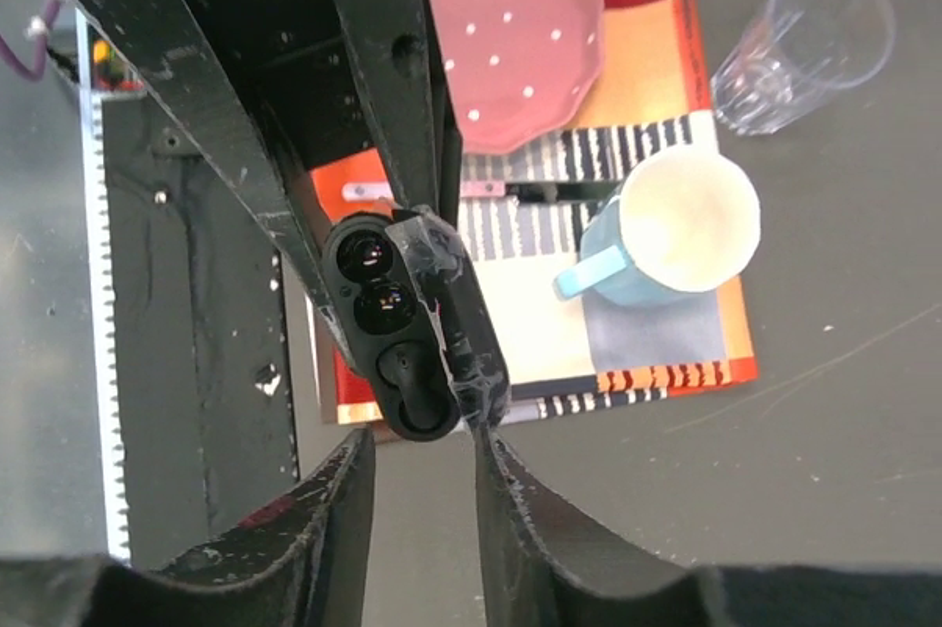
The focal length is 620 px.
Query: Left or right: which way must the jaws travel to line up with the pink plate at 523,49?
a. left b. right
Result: b
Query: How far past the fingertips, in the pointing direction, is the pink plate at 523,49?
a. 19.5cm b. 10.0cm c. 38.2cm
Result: c
